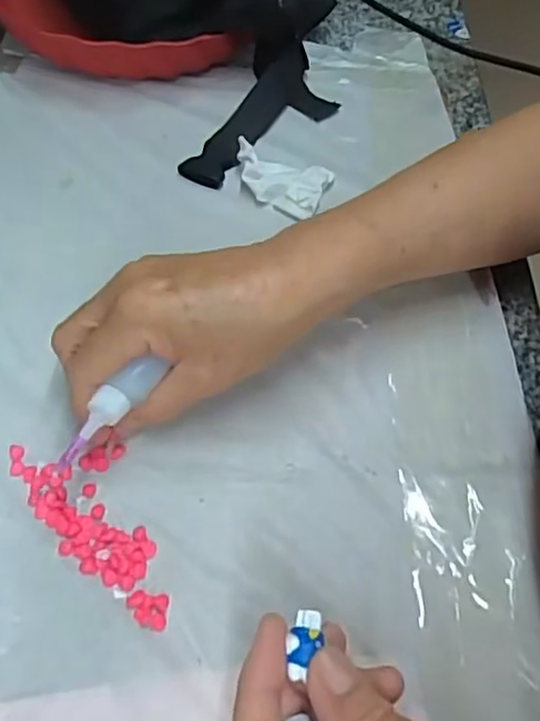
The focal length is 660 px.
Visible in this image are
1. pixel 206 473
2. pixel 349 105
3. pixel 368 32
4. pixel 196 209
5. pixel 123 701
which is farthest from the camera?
pixel 368 32

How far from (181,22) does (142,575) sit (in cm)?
39.6

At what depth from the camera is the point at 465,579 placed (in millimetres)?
315

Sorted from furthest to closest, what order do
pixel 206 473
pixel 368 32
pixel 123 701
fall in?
pixel 368 32
pixel 206 473
pixel 123 701

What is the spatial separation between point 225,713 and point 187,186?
29.3cm

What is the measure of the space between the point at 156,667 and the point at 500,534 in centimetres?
16.1

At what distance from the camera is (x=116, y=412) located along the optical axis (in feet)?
1.023

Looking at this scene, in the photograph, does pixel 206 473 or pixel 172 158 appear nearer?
pixel 206 473

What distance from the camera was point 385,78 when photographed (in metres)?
0.523

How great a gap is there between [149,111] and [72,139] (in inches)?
2.37

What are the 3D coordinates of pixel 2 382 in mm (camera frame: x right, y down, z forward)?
(-140, 9, 360)

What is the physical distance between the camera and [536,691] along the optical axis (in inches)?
11.64

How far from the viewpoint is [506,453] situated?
35.1 cm

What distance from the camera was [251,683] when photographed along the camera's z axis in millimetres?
243

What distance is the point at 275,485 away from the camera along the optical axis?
335 mm

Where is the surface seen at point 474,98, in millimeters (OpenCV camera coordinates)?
(171, -218, 520)

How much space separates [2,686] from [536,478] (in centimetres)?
25.1

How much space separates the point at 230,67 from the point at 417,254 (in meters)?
0.283

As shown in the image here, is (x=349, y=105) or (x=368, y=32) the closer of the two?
(x=349, y=105)

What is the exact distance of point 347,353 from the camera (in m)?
0.373

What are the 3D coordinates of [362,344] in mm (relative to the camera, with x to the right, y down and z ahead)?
(52, -11, 377)

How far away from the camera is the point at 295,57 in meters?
0.497

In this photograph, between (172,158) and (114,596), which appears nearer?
(114,596)
